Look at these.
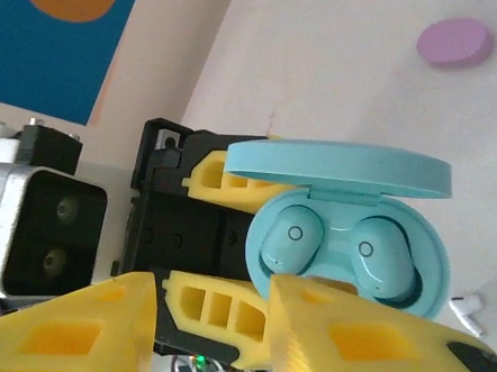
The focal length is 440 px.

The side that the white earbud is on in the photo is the right.
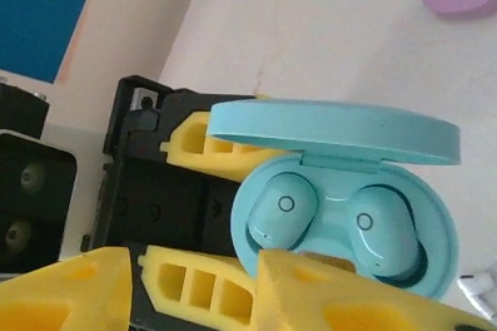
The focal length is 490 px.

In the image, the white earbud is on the right.
